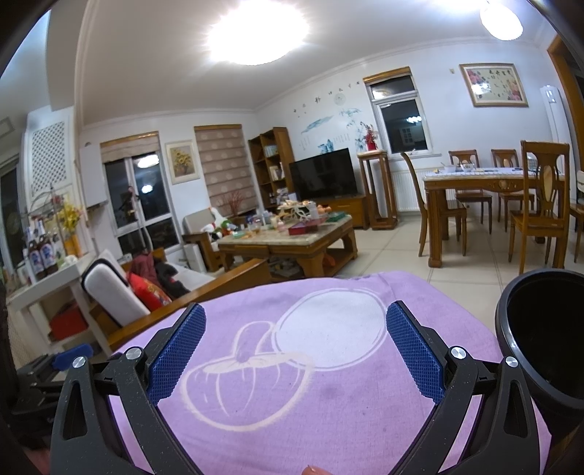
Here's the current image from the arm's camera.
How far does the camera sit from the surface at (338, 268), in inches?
about 87.0 in

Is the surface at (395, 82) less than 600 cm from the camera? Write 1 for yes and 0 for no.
1

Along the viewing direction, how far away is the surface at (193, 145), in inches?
about 144.7 in

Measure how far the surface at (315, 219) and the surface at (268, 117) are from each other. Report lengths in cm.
about 348.5 cm

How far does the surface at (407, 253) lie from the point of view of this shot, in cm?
about 223.1 cm

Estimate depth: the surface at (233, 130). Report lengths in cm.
about 428.9 cm

